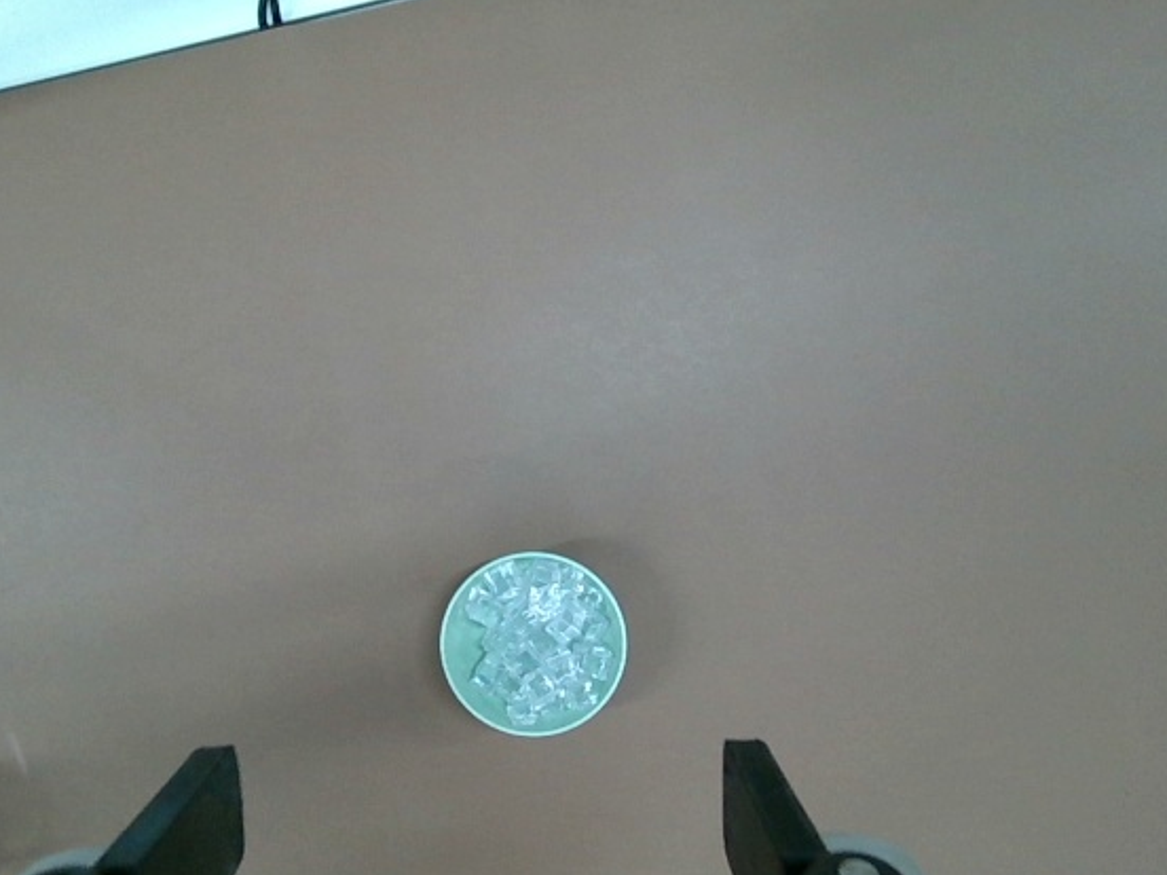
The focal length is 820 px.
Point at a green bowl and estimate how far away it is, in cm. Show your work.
Position in the image: (459, 637)
Endpoints: (440, 644), (626, 644)
Apparent size = 626 - 440 = 186 px
True size ≈ 13.4 cm
Depth = focal length * true size / apparent size = 820 * 13.4 / 186 = 59.1 cm
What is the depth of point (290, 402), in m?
0.633
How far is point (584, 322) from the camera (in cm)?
62.6
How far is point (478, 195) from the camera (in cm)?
62.3
